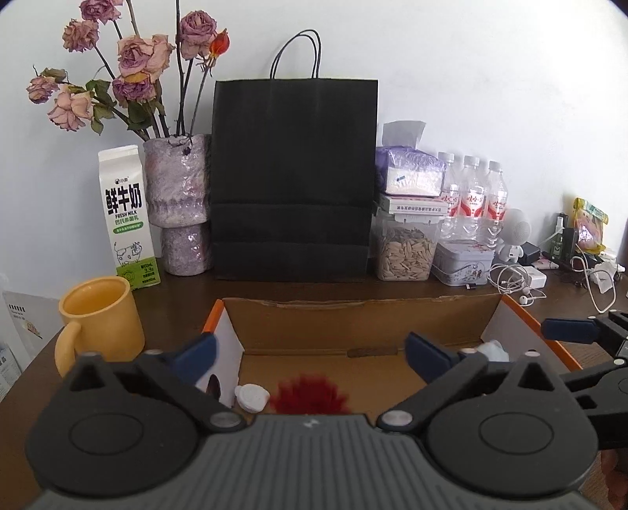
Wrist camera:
Does the black paper bag at column 293, row 181 lie beyond 700 mm of the camera?
No.
Which is closer: point column 418, row 80, the milk carton at column 128, row 216?
The milk carton at column 128, row 216.
Let me know the depth of the tin at column 463, row 263.
Maybe 458 mm.
Relative to the small white cap at column 251, row 397, how far back does the seed jar at column 404, row 251 sit?
The seed jar at column 404, row 251 sits 229 mm further back.
What's the depth of the open cardboard box at column 353, row 318 in this frame?
About 296 mm.
What distance is the yellow mug at column 100, row 322 from the camera at?
Maybe 234 mm.
Farther one, point column 196, row 21 or point column 264, row 175?
It's point column 264, row 175.
From the camera's point of view, which is nearer: point column 364, row 336 or point column 192, row 85?
Point column 364, row 336, I think.
